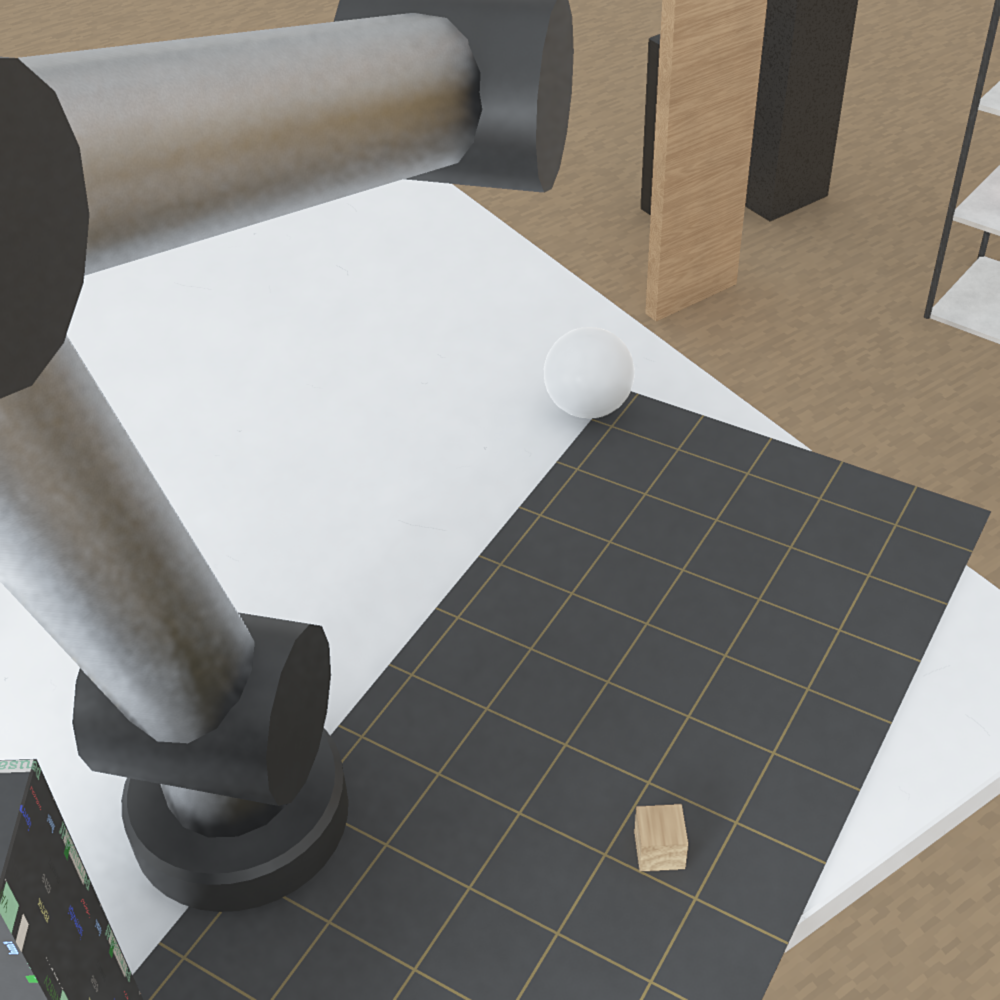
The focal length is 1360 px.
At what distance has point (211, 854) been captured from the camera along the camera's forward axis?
27.89 inches

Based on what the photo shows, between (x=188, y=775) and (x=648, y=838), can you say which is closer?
(x=188, y=775)

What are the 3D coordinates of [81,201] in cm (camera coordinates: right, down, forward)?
(-12.5, -8.9, 40.5)

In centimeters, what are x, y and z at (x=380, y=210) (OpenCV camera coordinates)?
(-10.9, -26.4, 123.7)

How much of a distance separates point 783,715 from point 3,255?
567 mm

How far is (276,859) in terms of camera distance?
2.316ft

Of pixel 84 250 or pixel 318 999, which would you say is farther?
pixel 318 999

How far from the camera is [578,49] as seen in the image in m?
3.50

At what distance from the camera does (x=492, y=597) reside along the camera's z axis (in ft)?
2.89

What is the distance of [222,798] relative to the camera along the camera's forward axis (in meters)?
0.69

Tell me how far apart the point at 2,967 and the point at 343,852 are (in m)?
0.34

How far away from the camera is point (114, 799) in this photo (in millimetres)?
780

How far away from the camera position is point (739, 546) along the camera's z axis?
2.983 ft

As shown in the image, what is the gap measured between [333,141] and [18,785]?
260 millimetres

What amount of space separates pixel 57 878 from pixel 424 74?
348 mm

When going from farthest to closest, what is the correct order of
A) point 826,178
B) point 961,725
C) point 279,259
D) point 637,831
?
point 826,178 > point 279,259 > point 961,725 > point 637,831

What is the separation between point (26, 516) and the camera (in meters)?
0.46
